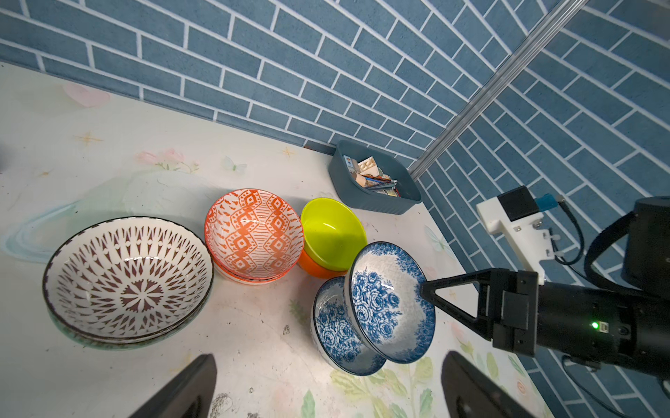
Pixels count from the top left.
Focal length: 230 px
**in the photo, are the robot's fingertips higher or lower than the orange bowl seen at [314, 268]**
Lower

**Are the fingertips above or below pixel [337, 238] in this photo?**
Below

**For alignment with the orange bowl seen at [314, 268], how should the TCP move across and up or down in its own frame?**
Left by 19 millimetres / down by 116 millimetres

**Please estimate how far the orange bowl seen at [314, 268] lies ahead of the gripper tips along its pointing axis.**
Approx. 209 millimetres

